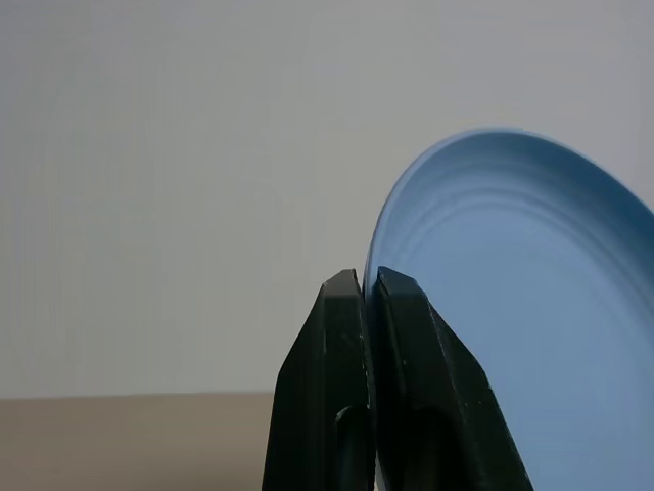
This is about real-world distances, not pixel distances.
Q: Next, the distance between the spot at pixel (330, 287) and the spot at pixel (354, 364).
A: 2.1 centimetres
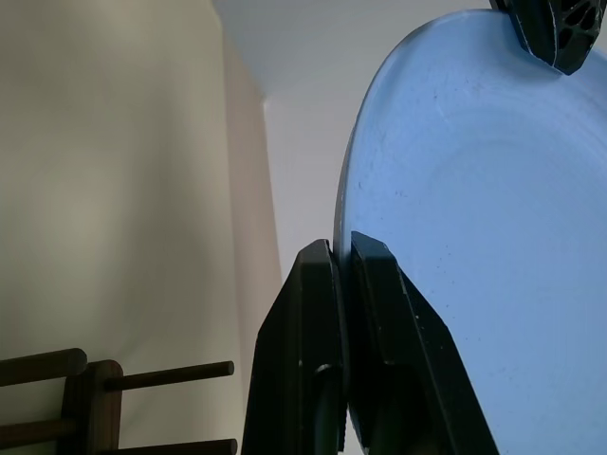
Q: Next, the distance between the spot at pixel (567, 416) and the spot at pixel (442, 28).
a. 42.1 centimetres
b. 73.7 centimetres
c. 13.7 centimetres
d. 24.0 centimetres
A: c
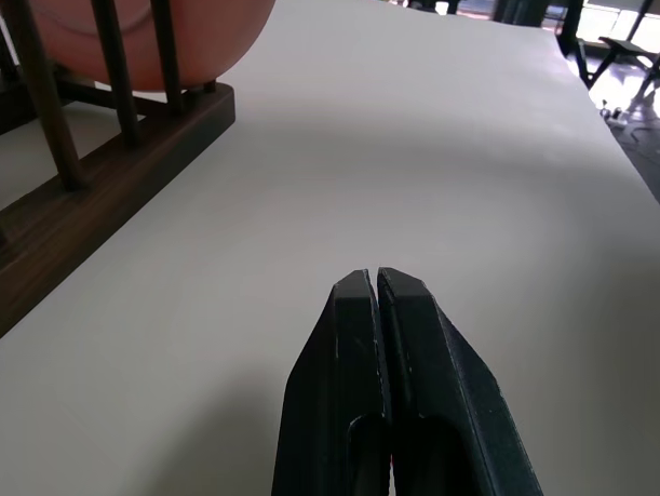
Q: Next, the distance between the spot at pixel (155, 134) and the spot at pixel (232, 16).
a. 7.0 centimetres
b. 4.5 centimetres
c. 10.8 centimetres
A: a
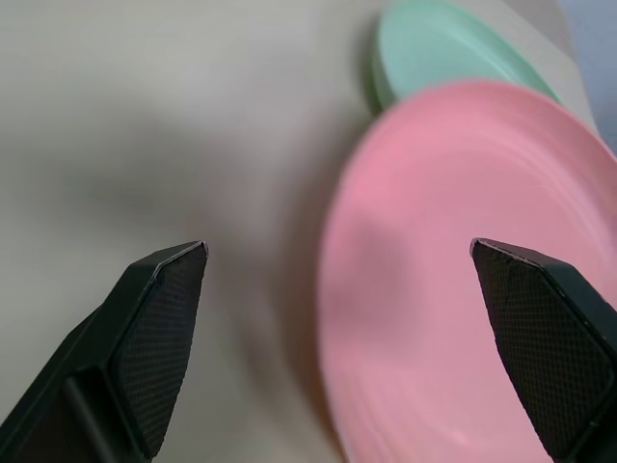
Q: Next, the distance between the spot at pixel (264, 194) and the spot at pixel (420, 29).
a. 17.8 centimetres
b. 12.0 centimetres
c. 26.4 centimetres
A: a
